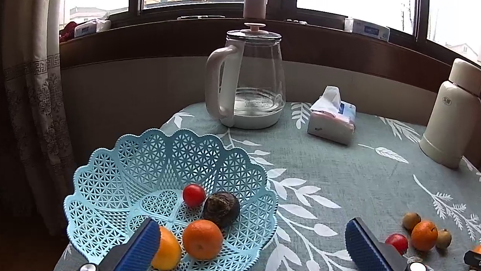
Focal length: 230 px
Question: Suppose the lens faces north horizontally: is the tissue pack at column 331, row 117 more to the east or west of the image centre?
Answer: east

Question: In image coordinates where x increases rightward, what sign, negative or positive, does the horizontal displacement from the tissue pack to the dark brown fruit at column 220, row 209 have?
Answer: negative

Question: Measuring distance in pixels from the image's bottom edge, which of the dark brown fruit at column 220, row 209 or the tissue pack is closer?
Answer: the dark brown fruit

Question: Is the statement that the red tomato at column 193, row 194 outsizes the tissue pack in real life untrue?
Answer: yes

